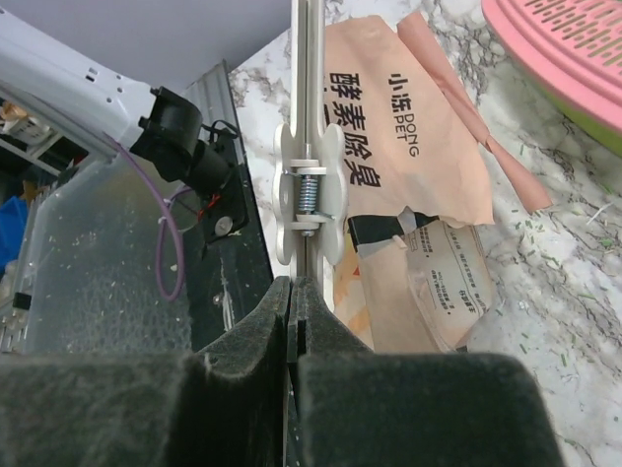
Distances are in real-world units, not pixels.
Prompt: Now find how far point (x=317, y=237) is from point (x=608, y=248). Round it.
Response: Somewhere around 0.27 meters.

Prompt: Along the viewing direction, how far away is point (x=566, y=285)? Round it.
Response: Roughly 0.30 meters.

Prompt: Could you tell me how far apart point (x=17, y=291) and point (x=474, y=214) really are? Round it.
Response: 0.87 meters or so.

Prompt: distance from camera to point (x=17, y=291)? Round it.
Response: Depth: 0.76 meters.

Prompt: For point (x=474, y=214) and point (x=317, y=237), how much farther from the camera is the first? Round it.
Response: Point (x=474, y=214) sits 0.11 meters further back.

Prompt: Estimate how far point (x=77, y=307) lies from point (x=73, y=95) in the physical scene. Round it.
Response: Estimated: 0.38 meters.

